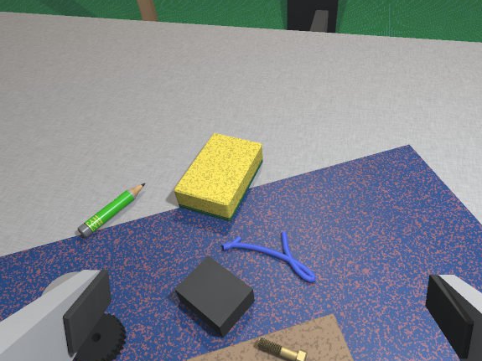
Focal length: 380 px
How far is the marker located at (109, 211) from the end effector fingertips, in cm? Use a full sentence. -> Measured from the fingertips, the marker located at (109, 211) is 38.4 cm away.
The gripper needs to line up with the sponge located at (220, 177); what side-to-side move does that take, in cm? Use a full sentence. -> The lateral offset of the sponge located at (220, 177) from the gripper fingertips is 6.1 cm to the left.
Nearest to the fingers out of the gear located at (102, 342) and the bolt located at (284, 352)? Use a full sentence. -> Between the gear located at (102, 342) and the bolt located at (284, 352), my fingertips are closest to the bolt.
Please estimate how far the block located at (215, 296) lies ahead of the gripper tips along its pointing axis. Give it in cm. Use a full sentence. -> For the fingertips to be even with the block located at (215, 296), the arm must advance 21.1 cm.
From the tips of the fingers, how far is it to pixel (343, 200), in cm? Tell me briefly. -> Measured from the fingertips, pixel (343, 200) is 36.1 cm away.
